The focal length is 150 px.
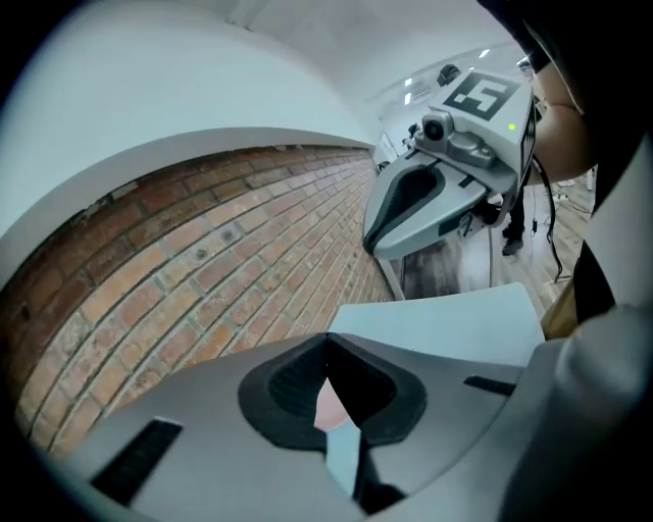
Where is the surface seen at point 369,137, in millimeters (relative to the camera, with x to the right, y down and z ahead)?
(710, -1957, 2048)

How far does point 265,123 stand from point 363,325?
743 millimetres

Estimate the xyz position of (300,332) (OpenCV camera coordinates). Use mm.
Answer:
(-83, 248, 488)

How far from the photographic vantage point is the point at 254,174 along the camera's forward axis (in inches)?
19.52

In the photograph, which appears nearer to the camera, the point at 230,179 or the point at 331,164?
the point at 230,179

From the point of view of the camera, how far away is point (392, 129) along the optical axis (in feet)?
9.454

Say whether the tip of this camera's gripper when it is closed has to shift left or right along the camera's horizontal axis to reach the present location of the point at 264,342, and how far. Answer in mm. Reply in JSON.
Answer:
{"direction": "left", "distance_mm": 179}

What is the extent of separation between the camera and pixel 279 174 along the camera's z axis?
59.0 cm

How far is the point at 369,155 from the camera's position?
83.71 inches

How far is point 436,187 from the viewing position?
105 millimetres

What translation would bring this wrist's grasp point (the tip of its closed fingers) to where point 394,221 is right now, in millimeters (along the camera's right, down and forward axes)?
(47, -83, 5)

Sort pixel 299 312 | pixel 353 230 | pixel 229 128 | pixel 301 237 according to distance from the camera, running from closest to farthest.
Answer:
pixel 229 128 < pixel 299 312 < pixel 301 237 < pixel 353 230

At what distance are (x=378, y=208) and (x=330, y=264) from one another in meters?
0.575

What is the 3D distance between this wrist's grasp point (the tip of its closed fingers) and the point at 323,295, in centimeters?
51.8

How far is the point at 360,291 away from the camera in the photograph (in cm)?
84.4

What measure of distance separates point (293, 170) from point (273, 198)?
227 millimetres

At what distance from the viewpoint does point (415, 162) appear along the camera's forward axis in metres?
0.124

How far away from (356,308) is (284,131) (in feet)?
2.406

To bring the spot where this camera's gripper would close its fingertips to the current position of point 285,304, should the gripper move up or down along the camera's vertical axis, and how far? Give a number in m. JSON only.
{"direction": "down", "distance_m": 0.091}

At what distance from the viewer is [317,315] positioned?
0.568m

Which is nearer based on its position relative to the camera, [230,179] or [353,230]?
[230,179]

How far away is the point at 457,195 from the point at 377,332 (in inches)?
17.31

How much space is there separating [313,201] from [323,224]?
12.6 centimetres

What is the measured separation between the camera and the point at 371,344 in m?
0.087

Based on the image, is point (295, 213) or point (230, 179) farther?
point (295, 213)

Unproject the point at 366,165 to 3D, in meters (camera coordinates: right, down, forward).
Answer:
(0.524, -1.188, 1.752)

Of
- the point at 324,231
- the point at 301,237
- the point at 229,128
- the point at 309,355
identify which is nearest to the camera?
the point at 309,355
